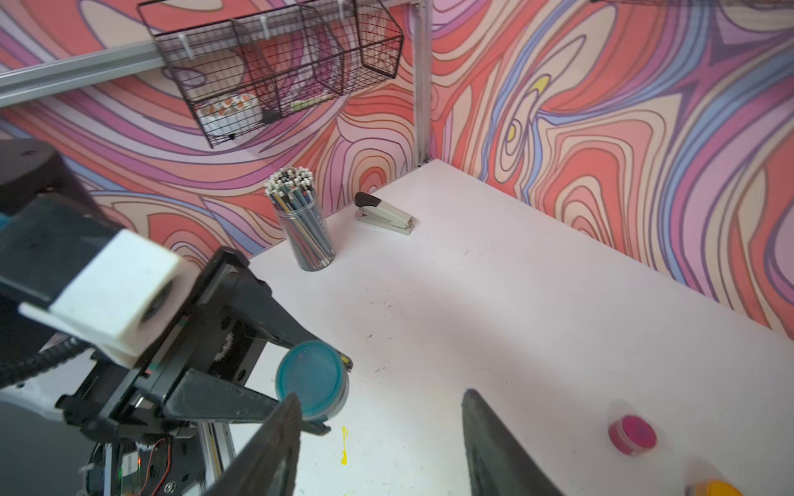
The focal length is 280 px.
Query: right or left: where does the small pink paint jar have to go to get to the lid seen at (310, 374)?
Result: left
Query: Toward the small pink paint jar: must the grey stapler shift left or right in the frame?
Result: right
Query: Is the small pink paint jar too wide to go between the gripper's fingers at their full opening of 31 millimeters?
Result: Yes.
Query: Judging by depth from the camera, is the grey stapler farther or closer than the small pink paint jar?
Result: farther
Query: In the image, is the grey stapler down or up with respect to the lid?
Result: up
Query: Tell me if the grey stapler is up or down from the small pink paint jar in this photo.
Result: up
